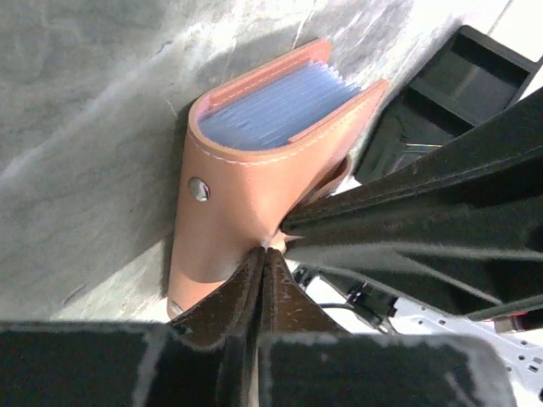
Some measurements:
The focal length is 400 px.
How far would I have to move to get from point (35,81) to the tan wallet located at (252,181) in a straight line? 5.3 cm
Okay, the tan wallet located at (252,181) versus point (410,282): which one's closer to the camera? the tan wallet located at (252,181)
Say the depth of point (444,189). 12.9 cm
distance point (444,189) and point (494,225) 2.3 cm
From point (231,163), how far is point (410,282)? 9.0 cm
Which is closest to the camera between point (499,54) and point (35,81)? point (35,81)
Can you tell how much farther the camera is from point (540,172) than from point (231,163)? 2.4 cm
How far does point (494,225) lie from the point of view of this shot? 10.9 cm
